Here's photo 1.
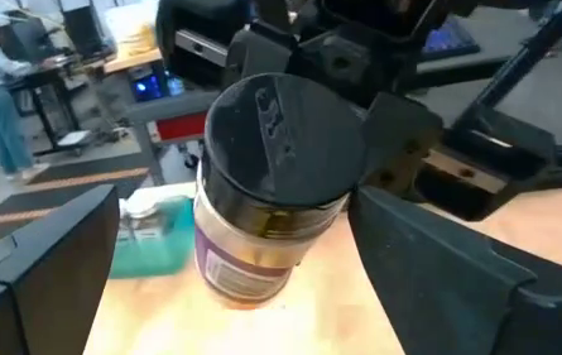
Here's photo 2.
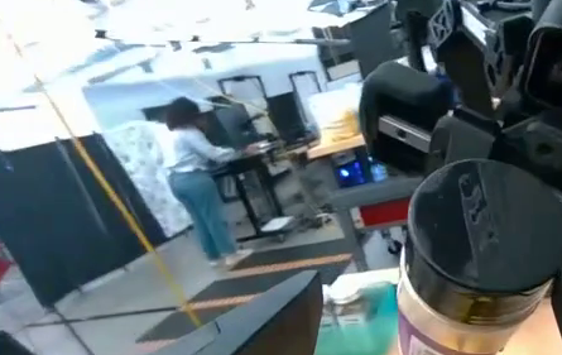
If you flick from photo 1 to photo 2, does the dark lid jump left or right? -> Right.
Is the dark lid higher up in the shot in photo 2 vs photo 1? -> No.
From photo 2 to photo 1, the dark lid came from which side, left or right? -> Right.
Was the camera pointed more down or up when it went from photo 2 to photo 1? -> Down.
